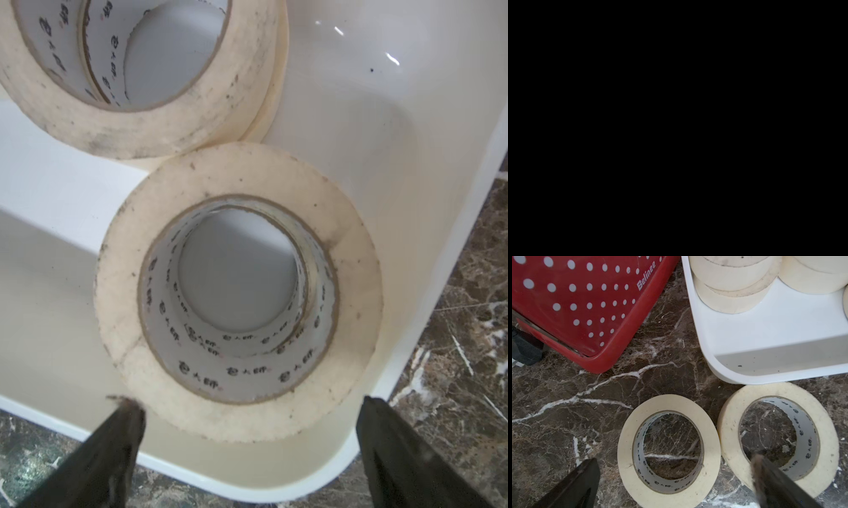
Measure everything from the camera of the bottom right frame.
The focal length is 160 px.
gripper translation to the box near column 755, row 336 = 5 in right; 1 in up; 7 in forward.
